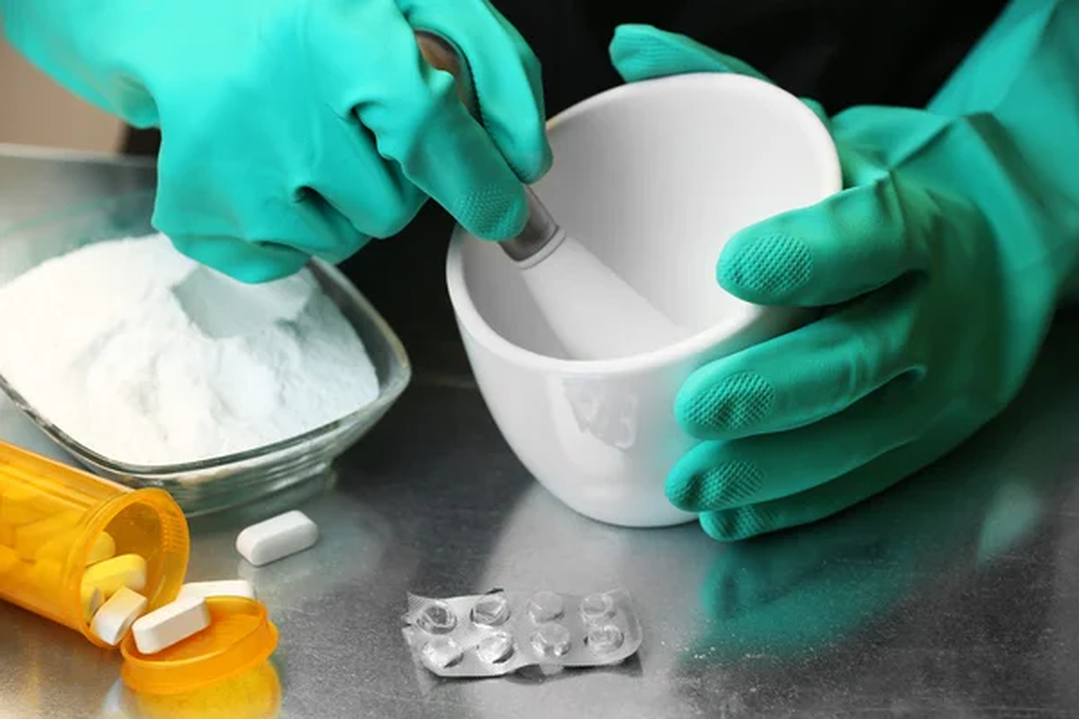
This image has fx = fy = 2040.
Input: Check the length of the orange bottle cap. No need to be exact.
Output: 4 centimetres
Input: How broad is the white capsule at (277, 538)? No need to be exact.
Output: 1 centimetre
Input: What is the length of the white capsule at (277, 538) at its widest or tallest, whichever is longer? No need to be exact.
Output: 2 centimetres
